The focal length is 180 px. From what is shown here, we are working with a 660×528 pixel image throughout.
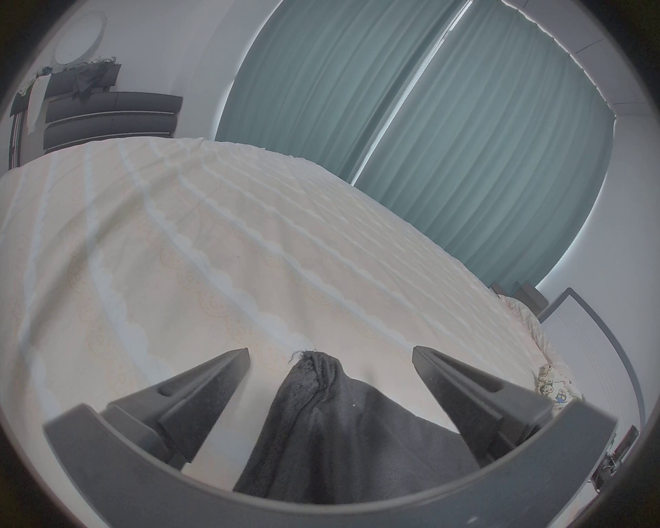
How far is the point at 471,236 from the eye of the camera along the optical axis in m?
1.099

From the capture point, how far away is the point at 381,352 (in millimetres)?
155

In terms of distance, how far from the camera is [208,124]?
129.2 centimetres

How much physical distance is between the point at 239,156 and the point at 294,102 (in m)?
1.183

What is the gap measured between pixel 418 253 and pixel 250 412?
1.784 feet

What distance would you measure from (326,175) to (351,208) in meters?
0.384

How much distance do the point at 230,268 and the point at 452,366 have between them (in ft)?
0.554

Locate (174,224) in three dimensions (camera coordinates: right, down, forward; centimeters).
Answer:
(-15.8, -4.0, 14.5)

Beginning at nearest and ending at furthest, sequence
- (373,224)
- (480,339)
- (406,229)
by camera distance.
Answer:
(480,339), (373,224), (406,229)

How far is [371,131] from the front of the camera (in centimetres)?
104.8

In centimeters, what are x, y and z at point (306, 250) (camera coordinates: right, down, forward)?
(-2.9, -1.8, 22.7)

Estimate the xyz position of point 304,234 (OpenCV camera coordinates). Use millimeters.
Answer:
(-37, -44, 256)

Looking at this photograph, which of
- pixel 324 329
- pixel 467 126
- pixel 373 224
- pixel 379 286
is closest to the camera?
pixel 324 329

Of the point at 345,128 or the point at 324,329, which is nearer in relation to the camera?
the point at 324,329

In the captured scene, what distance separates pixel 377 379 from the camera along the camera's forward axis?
0.428 feet

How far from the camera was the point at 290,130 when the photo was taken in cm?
121.0

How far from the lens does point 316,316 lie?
0.503 feet

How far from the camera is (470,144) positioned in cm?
84.8

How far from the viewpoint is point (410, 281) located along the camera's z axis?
12.41 inches

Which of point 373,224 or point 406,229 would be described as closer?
point 373,224

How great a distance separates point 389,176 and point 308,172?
73.0cm

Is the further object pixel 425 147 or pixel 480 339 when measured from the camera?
pixel 425 147

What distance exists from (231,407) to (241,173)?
0.399 meters
